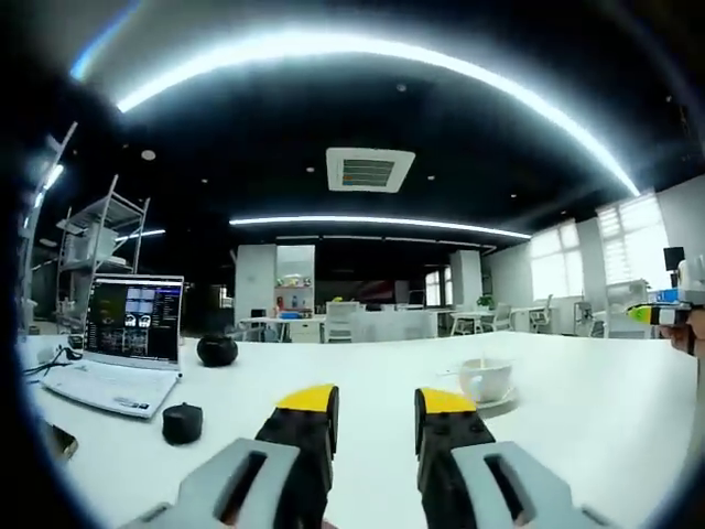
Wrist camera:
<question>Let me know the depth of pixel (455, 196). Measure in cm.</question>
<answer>332 cm</answer>
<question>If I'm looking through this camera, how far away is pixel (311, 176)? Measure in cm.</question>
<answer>274 cm</answer>
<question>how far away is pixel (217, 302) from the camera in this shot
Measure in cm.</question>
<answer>460 cm</answer>
